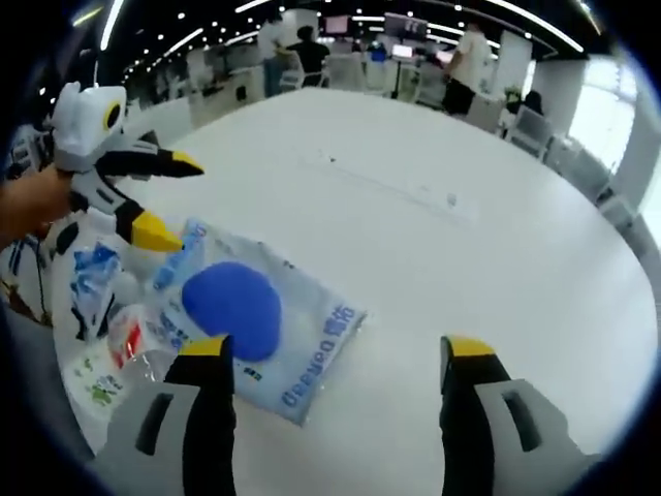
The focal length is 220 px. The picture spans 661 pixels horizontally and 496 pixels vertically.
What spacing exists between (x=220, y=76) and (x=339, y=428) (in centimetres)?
585.8

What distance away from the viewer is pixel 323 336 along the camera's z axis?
0.501 ft

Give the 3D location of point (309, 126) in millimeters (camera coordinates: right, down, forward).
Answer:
(-58, -271, 452)

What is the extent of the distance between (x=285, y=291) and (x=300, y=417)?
10.4cm

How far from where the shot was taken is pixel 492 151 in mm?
447

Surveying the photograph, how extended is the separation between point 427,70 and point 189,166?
9.564 feet

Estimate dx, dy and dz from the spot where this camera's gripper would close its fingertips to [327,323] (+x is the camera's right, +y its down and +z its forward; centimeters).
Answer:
(-1.6, 0.5, 3.1)

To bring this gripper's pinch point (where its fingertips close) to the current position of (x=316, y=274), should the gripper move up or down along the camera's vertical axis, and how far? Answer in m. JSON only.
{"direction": "up", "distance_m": 0.027}

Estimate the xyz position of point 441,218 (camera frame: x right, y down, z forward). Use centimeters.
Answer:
(13.7, -3.3, 25.7)

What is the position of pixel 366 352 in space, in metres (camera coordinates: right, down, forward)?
(0.025, 0.085, 0.156)

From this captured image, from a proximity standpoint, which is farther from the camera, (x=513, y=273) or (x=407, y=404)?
(x=513, y=273)

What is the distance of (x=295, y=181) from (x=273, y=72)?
3368 mm

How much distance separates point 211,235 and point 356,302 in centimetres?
17.0

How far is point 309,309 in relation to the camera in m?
0.169

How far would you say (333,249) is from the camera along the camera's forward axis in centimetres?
22.3

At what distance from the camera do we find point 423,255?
0.716 ft

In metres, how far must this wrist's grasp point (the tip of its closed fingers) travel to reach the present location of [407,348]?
0.063

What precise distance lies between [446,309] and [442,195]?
0.591 feet

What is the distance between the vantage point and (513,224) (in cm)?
25.7

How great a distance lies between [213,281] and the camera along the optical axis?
182mm

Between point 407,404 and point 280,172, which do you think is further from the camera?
point 280,172

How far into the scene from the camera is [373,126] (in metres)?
0.461

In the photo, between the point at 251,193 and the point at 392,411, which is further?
the point at 251,193

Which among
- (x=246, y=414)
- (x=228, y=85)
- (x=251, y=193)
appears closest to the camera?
(x=246, y=414)

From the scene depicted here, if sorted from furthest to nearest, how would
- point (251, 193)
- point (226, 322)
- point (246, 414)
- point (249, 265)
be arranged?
point (251, 193) → point (249, 265) → point (226, 322) → point (246, 414)

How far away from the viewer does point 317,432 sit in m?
0.114

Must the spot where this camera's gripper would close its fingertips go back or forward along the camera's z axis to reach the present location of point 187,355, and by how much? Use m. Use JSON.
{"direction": "back", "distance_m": 0.050}
